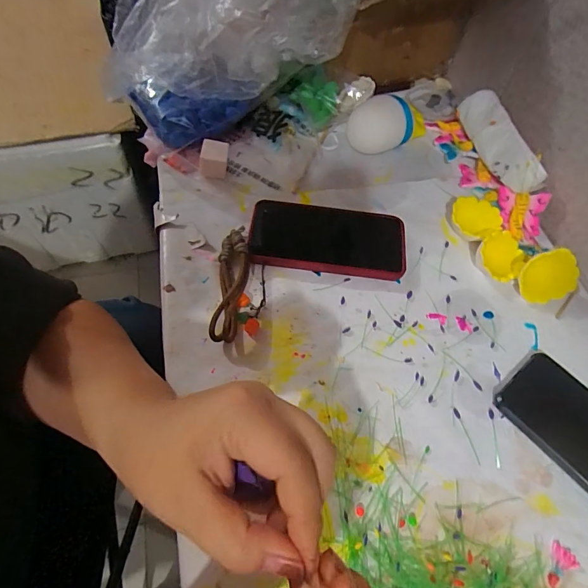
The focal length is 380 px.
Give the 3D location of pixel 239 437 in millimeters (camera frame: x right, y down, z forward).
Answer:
(-23, 61, 159)

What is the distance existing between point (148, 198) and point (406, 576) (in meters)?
0.927

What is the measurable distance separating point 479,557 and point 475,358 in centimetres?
16.2

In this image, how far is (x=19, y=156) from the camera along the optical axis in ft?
2.328

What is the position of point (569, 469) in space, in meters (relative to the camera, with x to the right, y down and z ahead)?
(0.227, 0.145, 0.309)

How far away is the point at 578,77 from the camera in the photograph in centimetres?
38.3

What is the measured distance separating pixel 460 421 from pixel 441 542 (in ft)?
0.310

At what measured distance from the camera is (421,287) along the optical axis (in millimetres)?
394

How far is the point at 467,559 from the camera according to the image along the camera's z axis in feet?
0.891

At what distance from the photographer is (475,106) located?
1.607ft

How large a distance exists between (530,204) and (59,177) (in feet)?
2.724

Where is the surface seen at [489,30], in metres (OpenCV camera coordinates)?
(0.252, -0.341, 0.488)

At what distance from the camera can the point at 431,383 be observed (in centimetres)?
34.2

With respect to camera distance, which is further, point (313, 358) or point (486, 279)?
point (486, 279)

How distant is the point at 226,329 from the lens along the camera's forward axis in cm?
33.4

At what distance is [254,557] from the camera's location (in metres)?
0.147

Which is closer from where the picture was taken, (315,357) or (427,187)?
(315,357)

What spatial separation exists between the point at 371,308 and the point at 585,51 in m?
0.324

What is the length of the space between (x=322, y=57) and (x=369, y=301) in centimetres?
27.6

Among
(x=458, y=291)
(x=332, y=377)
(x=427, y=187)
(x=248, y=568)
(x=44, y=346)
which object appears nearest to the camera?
(x=248, y=568)

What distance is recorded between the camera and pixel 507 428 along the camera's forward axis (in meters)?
0.326

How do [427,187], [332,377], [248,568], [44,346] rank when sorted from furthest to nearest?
[427,187], [332,377], [44,346], [248,568]

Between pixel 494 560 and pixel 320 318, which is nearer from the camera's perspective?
pixel 494 560
